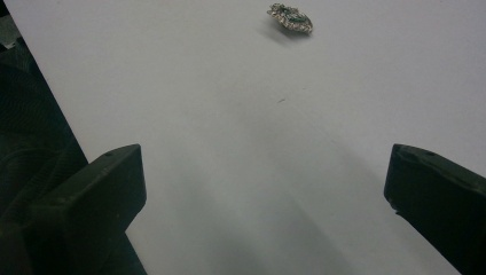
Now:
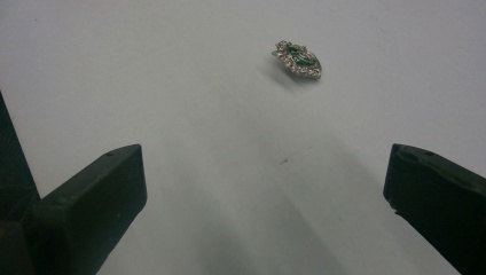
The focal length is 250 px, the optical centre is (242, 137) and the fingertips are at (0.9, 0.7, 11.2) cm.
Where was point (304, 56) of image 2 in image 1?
[296, 15]
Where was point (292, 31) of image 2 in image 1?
out of view
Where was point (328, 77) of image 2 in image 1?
[319, 33]
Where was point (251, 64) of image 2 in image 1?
[249, 25]
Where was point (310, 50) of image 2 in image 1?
[301, 11]
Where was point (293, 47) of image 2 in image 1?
[286, 8]
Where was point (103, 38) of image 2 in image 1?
[117, 13]
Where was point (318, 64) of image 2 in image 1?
[308, 22]
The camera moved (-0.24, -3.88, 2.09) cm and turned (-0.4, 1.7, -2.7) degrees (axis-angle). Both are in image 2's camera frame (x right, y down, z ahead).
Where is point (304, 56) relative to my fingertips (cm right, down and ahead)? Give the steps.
Match in image 1: (296, 15)
Lens distortion: small
Corrected for the turn = (296, 15) rotated by (0.4, -1.7, 2.7) degrees = (294, 16)
Disparity in y = 16 - 56 = -40 px
Pixels from centre = 16 - 137 = -121 px
Depth = (focal length · move down - pixels from centre · move ahead) / disparity = (250 · (-3.88) - (-121) · 2.09) / (-40) = (-970 - (-252.89)) / (-40) = -717.11 / (-40) = 17.9 cm
Right of the camera = (x - centre x) · depth / focal length = (304 - 242) · 17.9 / 250 = 4.4 cm
Down from the camera = (y - centre y) · depth / focal length = (56 - 137) · 17.9 / 250 = -5.8 cm
Offset = (right, down, depth) - fingertips = (4.4, -5.8, 17.9) - (0.9, 0.7, 11.2) = (3.5, -6.5, 6.7) cm
Between the fingers? no
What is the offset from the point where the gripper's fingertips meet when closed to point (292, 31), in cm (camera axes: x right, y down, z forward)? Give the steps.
Match in image 1: out of view, so can't triangulate
Depth ≈ 20.1 cm
Right of the camera = (x - centre x) · depth / focal length = (292 - 242) · 20.1 / 250 = 4.0 cm
Down from the camera = (y - centre y) · depth / focal length = (31 - 137) · 20.1 / 250 = -8.5 cm
Offset = (right, down, depth) - fingertips = (4.0, -8.5, 20.1) - (0.9, 0.7, 11.2) = (3.1, -9.2, 8.9) cm
Between the fingers? no
